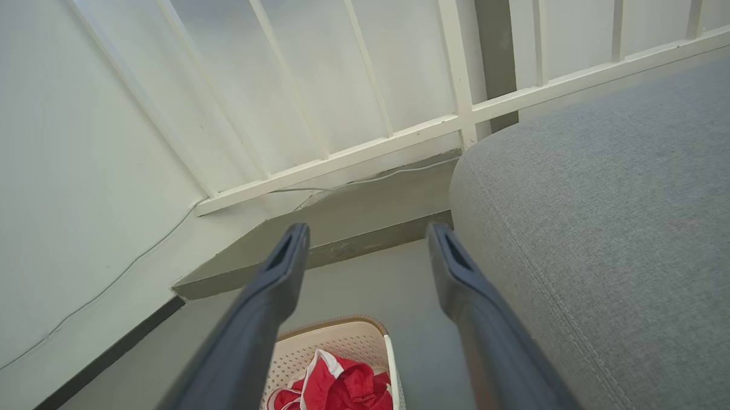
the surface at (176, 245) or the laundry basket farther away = surface at (176, 245)
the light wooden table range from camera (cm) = Not visible.
